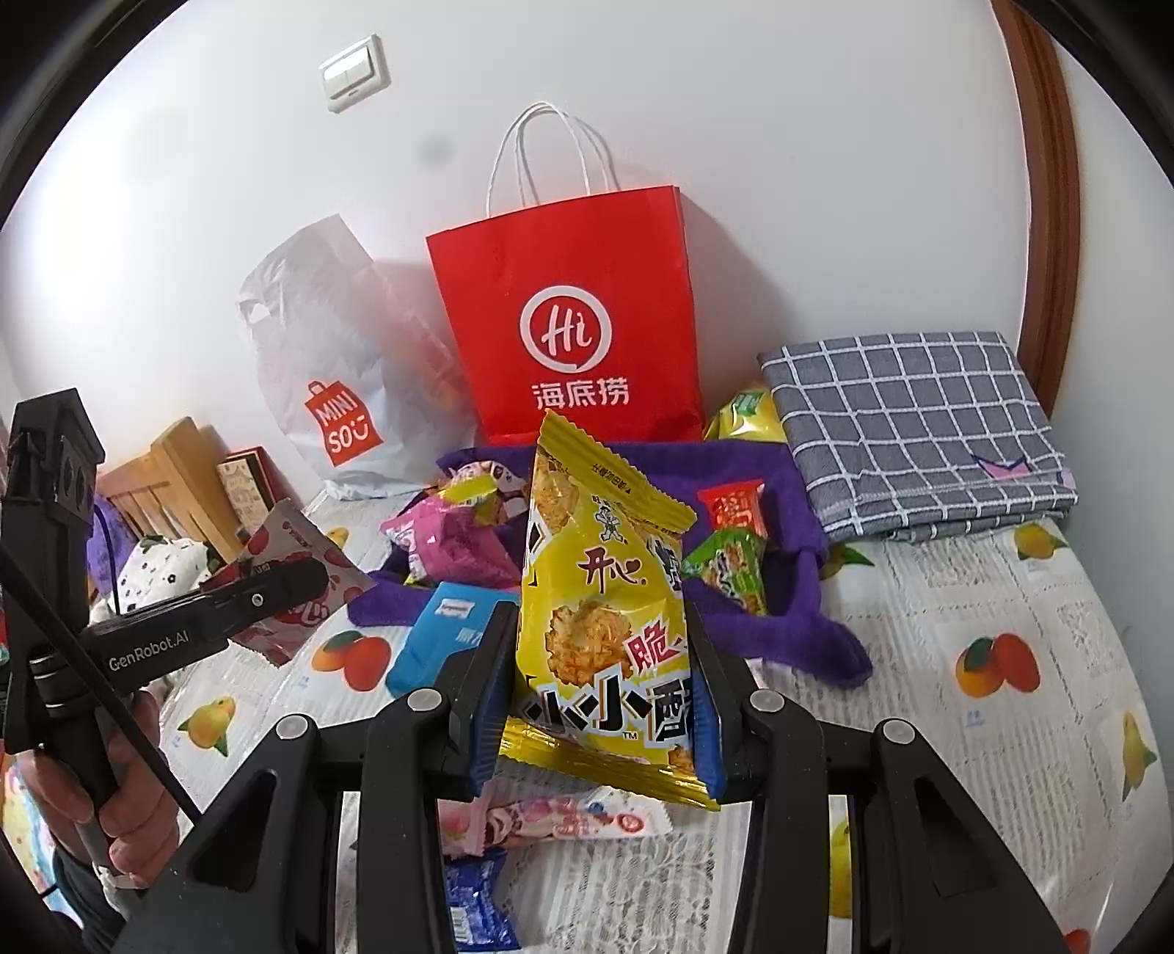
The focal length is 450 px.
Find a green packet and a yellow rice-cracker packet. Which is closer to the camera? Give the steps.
Green packet: pixel (727, 561), depth ≈ 27.3 cm
Yellow rice-cracker packet: pixel (605, 687), depth ≈ 8.4 cm
Depths: 8.4 < 27.3
Closer: yellow rice-cracker packet
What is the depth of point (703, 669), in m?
0.09
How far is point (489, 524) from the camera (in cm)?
36.3
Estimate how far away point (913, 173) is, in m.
0.29
